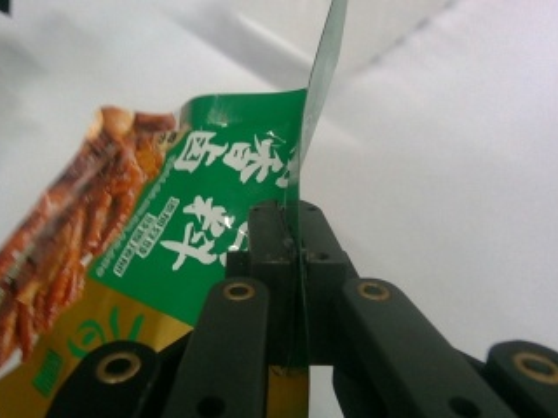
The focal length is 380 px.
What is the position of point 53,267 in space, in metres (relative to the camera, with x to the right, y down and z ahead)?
(-0.118, 0.031, 0.189)

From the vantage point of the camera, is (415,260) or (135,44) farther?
(135,44)

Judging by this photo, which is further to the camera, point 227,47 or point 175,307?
point 227,47

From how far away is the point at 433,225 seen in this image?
18.9cm

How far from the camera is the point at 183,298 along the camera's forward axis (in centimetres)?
17.5

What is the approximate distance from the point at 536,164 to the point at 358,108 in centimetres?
9.5

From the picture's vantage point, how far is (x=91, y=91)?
263 mm

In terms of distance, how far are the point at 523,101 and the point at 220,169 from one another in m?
0.174

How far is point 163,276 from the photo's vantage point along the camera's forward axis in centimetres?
18.3

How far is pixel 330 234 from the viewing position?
94mm

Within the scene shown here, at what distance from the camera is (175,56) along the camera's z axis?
274 mm

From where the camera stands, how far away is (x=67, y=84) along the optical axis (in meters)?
0.271

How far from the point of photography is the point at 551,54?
0.240 metres

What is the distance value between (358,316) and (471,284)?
0.128m

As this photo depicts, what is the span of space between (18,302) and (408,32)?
0.286 m

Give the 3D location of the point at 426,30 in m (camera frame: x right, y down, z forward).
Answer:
(0.098, -0.120, 0.261)

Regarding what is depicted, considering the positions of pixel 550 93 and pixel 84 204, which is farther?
pixel 550 93

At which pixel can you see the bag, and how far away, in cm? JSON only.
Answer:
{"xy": [211, 209], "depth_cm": 19.6}
